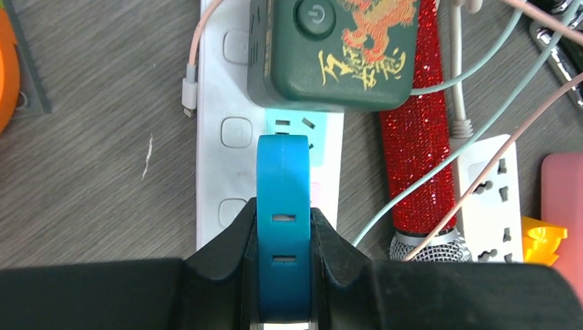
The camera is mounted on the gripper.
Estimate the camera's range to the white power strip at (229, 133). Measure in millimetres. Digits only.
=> 169
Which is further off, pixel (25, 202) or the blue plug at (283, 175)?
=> pixel (25, 202)
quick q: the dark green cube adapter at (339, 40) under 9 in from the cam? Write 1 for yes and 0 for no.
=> 1
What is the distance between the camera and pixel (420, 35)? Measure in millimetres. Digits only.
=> 185
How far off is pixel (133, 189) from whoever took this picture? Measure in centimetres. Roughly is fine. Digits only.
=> 19
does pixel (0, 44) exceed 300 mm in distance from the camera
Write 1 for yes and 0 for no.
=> 0
